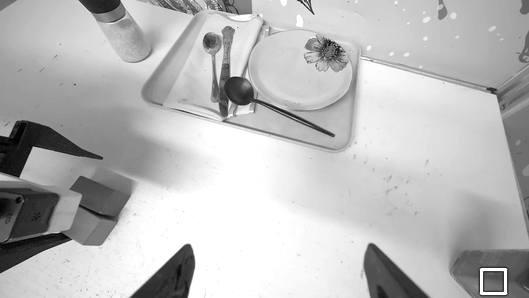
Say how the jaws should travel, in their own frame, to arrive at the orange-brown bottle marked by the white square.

right by 221 millimetres / down by 126 millimetres / forward by 62 millimetres

